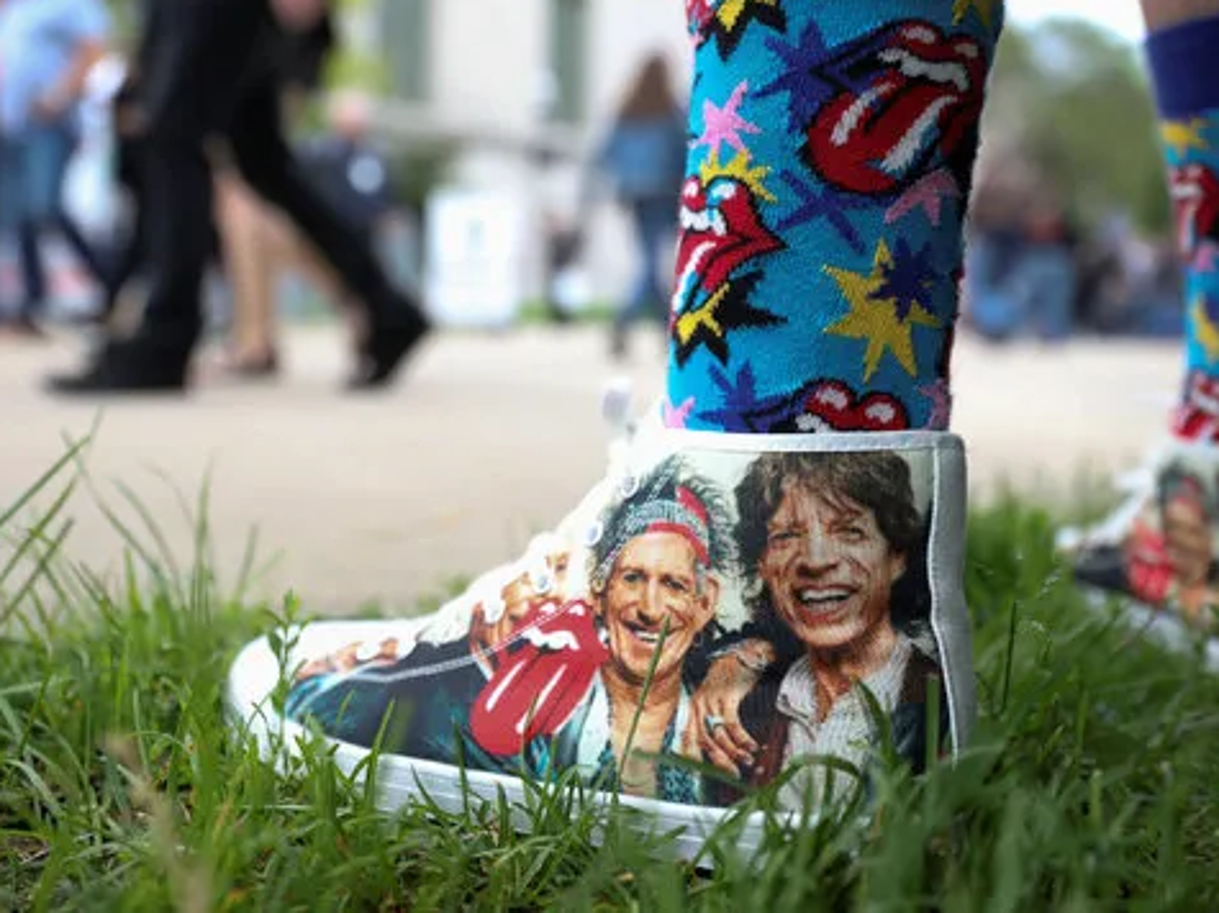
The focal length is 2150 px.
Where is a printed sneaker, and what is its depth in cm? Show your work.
Position in the image: (665, 639)
Endpoints: (260, 737), (958, 568)
Size in pixels = sqrt((958 - 260)^2 + (737 - 568)^2) = 718 px
Real size: about 24.0 cm
Distance = focal length * real size / size in pixels = 2150 * 24.0 / 718 = 71.9 cm
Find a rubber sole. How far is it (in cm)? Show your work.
Position in the image: (463, 780)
Endpoints: (227, 709), (755, 847)
Size in pixels = sqrt((755 - 227)^2 + (847 - 709)^2) = 546 px
Real size: about 18.6 cm
Distance = focal length * real size / size in pixels = 2150 * 18.6 / 546 = 73.2 cm
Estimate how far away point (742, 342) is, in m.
0.73
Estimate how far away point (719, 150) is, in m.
0.73
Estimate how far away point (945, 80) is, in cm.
72.5
